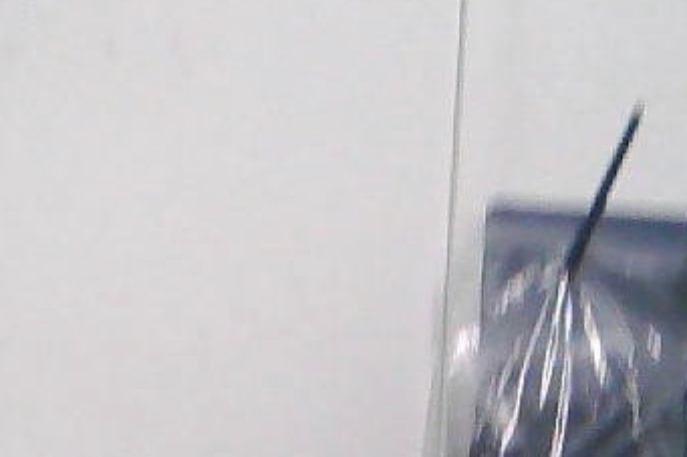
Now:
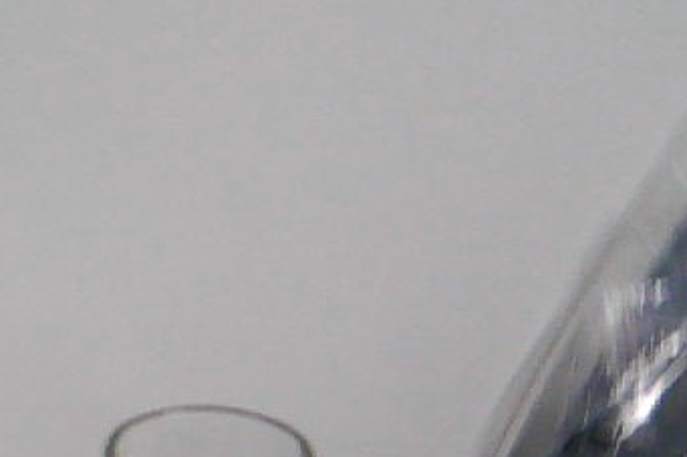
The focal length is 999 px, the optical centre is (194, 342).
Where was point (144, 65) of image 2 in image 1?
[92, 268]
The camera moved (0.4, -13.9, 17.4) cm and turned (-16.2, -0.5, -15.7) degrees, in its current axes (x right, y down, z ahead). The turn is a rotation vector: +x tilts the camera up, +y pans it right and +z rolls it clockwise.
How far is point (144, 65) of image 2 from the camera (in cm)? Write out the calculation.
Same point in image 1: (92, 268)
Lens distortion: small
Corrected for the turn = (92, 268) rotated by (16.2, 0.5, 15.7) degrees = (160, -53)
Shift in y = -53 - 65 = -118 px
Pixels from centre = -53 - 342 = -395 px
Depth = (focal length * move down - pixels from centre * move ahead) / shift = (999 * (-13.9) - (-395) * 17.4) / (-118) = (-13886.1 - (-6873)) / (-118) = -7013.1 / (-118) = 59.4 cm
